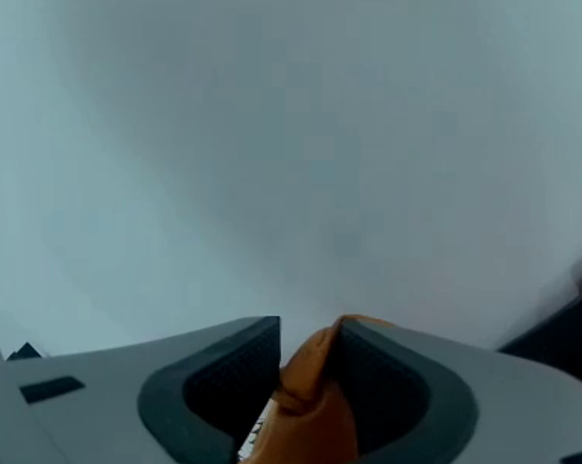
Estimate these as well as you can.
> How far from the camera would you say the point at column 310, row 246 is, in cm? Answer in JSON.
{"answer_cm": 16.8}
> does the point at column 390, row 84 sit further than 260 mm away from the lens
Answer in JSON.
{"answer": false}
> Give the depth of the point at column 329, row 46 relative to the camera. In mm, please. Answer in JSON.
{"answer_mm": 109}
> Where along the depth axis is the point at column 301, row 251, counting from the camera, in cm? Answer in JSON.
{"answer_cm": 17.1}
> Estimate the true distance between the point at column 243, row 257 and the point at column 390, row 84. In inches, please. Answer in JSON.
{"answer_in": 6.3}
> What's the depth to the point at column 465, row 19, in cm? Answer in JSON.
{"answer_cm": 8.4}
